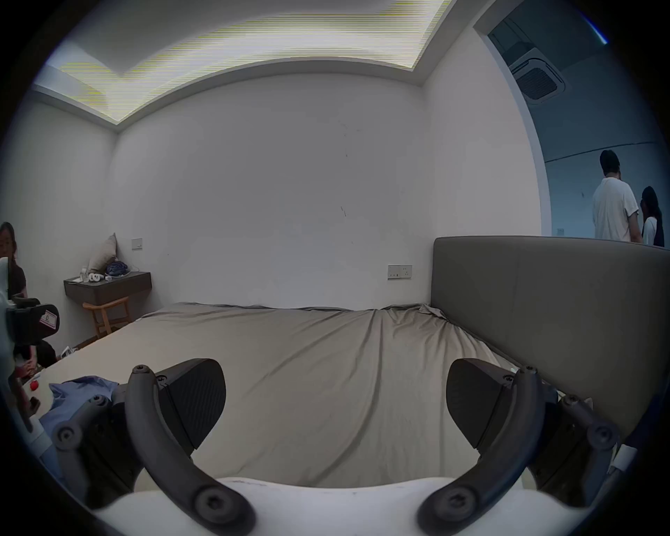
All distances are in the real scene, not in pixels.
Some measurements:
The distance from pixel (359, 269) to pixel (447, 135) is 48 inches.
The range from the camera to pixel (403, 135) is 46 inches.
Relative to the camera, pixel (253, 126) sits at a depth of 44 inches.
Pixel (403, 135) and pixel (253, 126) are 43 inches apart.
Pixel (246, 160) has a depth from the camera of 46 inches.
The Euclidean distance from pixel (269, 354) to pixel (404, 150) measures 58 inches.
